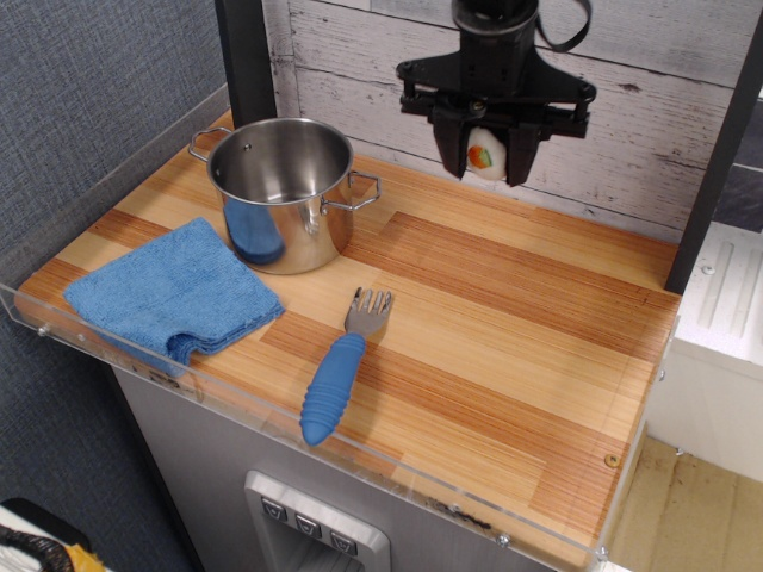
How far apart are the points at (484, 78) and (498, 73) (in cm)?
0.8
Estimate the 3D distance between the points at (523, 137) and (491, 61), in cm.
4.8
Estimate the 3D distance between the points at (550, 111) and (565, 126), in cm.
1.2
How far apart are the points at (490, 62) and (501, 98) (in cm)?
2.2
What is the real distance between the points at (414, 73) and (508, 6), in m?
0.075
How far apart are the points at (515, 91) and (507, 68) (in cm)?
1.6
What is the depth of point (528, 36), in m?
0.358
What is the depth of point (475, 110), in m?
0.385
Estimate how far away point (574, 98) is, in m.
0.358
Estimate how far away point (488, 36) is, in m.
0.324
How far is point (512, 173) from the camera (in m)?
0.404
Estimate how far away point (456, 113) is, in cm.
38.5
